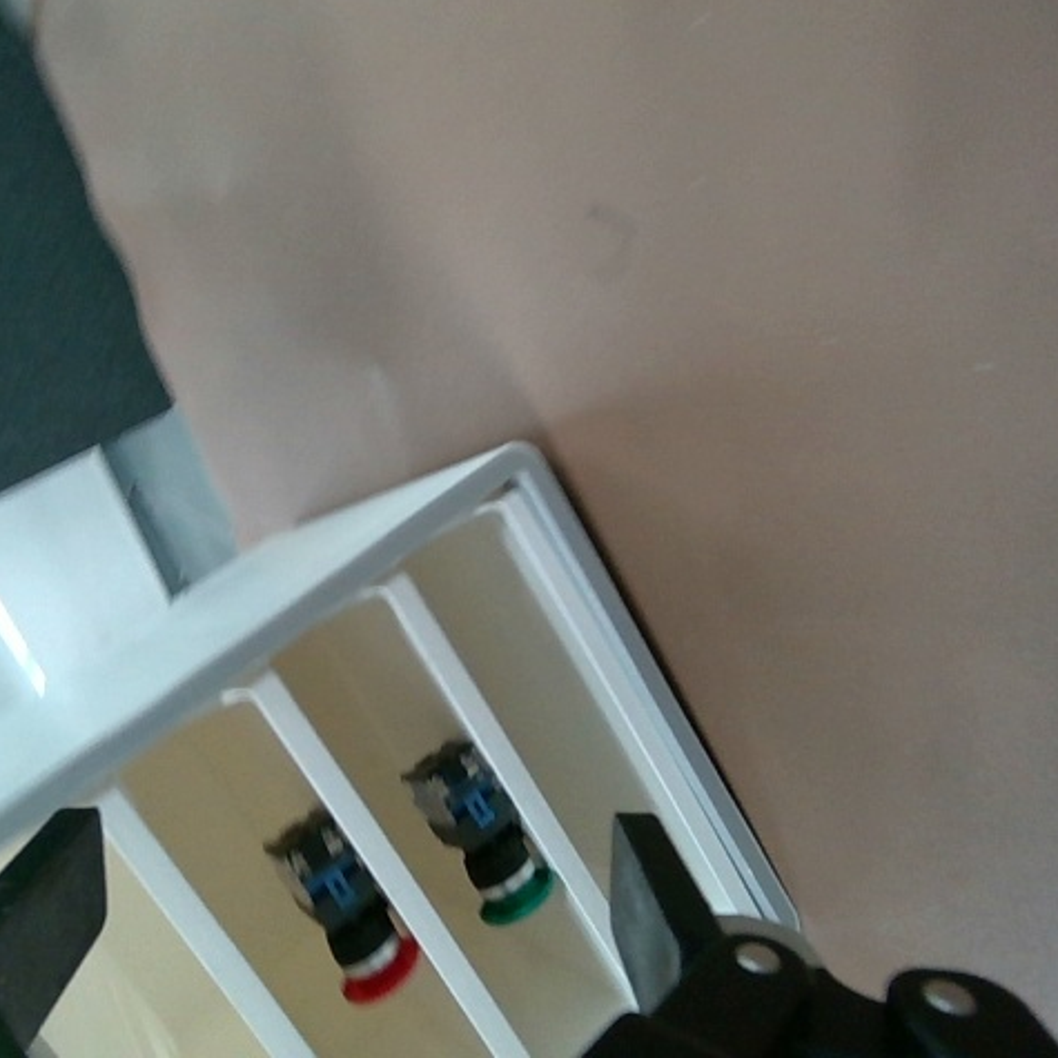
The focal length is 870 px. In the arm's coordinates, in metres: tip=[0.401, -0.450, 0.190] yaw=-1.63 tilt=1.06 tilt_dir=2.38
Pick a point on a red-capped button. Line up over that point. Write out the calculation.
Red-capped button: at (350, 918)
Going straight down, the gripper lands at: (881, 414)
Gap right in the image ≈ -0.061 m
Gap up in the image ≈ -0.218 m
Image right, in the arm's axes = (cos(yaw), sin(yaw)) = (cos(-1.63), sin(-1.63)) = (-0.059, -0.998)
Image up, in the arm's axes = (-sin(yaw), cos(yaw)) = (0.998, -0.059)
Move = gap right · image right + gap up · image up = -0.061 · (-0.059, -0.998) + (-0.218) · (0.998, -0.059) = (-0.214, 0.074) m
New position = tip + move = (0.401, -0.450) + (-0.214, 0.074) = (0.187, -0.376) m
Distance to move = √((-0.214)² + 0.074²) = 0.226 m
Lined up to begin with (within 0.02 m)? 0.226 ≥ 0.02, so no
